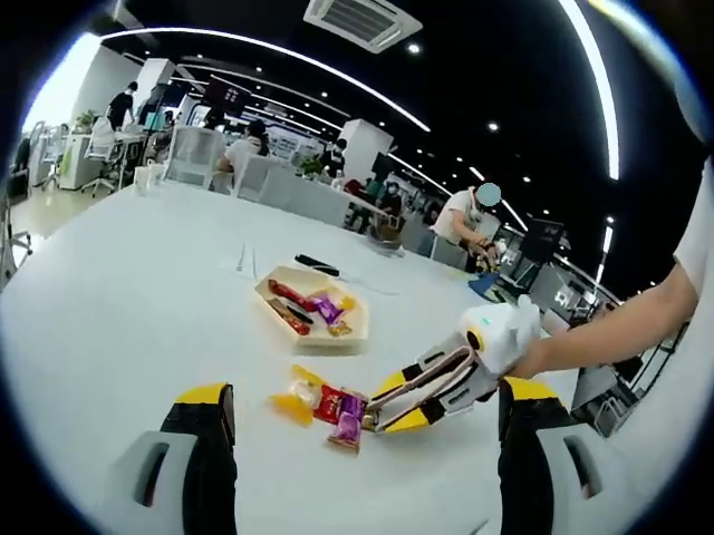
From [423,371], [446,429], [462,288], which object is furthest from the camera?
[462,288]

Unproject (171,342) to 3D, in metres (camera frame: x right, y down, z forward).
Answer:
(-0.297, 0.106, 0.265)

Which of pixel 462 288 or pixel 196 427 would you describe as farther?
pixel 462 288

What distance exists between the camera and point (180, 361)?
24.5 centimetres

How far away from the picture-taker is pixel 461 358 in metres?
0.237

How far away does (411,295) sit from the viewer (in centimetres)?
84.9

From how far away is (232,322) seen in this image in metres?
0.381

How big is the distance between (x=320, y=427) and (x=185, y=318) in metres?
0.301

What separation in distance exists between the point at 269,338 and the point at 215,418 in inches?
13.29

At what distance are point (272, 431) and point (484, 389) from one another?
0.242 metres

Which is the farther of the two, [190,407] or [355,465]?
[355,465]

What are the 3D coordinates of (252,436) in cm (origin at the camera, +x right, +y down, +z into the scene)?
(-12.5, 18.4, 20.0)

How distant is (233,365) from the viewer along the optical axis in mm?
292

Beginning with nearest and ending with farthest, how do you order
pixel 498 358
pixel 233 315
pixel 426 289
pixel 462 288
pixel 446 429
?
pixel 498 358 < pixel 446 429 < pixel 233 315 < pixel 426 289 < pixel 462 288

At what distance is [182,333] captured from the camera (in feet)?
0.969

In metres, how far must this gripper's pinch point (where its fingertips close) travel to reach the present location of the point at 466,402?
0.167

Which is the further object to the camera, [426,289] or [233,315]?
[426,289]

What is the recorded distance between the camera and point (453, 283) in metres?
1.289

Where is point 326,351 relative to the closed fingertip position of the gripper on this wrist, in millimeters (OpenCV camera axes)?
(-63, 88, 280)

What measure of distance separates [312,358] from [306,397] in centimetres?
10.4

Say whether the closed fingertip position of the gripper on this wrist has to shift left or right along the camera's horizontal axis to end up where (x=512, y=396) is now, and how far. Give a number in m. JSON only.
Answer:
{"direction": "right", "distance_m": 0.068}

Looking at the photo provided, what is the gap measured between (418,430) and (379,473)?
10.0cm

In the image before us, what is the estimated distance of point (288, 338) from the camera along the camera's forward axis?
399 mm

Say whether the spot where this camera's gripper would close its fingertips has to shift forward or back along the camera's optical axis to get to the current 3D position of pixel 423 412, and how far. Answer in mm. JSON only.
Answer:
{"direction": "forward", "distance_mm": 101}

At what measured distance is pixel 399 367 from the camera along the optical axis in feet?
1.390

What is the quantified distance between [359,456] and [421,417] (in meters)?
0.089

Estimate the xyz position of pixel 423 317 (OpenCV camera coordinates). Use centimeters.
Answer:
(18.3, 13.0, 69.1)
